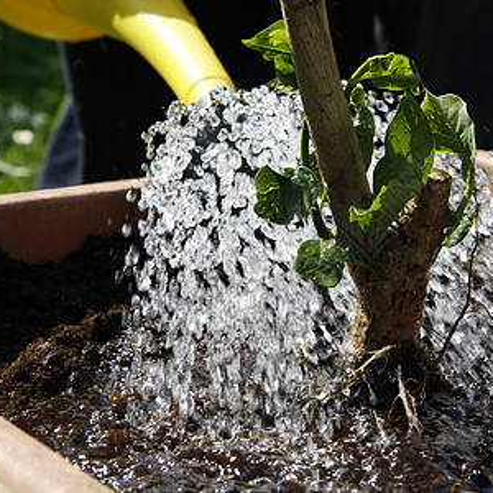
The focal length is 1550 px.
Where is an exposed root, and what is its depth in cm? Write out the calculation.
Position in the image: (408, 403)
Edge pixels: (398, 365), (419, 433)
Size in pixels = sqrt((419 - 398)**2 + (433 - 365)**2) = 71 px
True size ~ 4.2 cm
Depth = focal length * true size / size in pixels = 1550 * 4.2 / 71 = 91.7 cm
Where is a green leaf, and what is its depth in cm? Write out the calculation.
Position in the image: (459, 145)
Edge pixels: (446, 94), (465, 235)
Size in pixels = sqrt((465 - 446)**2 + (235 - 94)**2) = 142 px
True size ~ 8.0 cm
Depth = focal length * true size / size in pixels = 1550 * 8.0 / 142 = 87.3 cm
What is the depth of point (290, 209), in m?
0.866
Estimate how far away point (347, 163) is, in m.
0.861
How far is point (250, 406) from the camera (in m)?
0.948
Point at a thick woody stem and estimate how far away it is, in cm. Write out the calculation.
Position in the image: (401, 273)
Edge pixels: (370, 350), (442, 171)
Size in pixels = sqrt((442 - 370)**2 + (350 - 171)**2) = 193 px
True size ~ 11.1 cm
Depth = focal length * true size / size in pixels = 1550 * 11.1 / 193 = 89.1 cm
